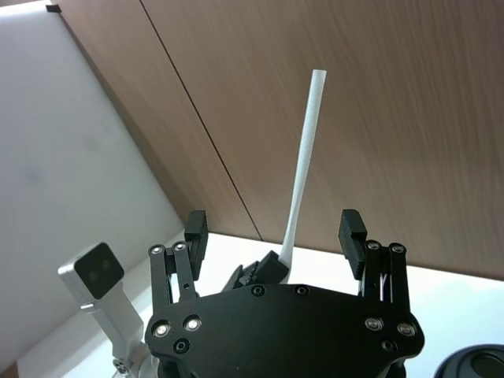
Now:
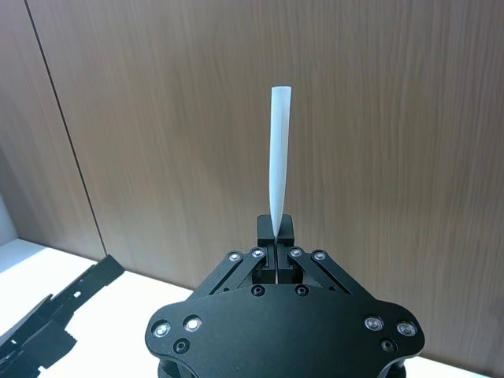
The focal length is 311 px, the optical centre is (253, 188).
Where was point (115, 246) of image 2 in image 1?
[265, 225]
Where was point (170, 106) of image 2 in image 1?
[295, 81]
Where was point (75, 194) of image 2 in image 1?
[223, 185]
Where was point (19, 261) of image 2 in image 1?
hidden
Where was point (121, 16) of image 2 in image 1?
[233, 9]
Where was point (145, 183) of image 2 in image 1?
[283, 162]
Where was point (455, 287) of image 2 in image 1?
out of view
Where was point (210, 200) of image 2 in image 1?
[353, 164]
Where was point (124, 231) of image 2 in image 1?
[272, 210]
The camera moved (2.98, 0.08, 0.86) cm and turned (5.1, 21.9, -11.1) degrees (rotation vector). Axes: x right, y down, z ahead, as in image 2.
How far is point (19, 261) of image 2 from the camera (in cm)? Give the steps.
Same point in image 1: hidden, so can't triangulate
Depth ~ 68.6 cm
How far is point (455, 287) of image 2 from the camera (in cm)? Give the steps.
Same point in image 1: out of view, so can't triangulate
Depth ~ 30.6 cm
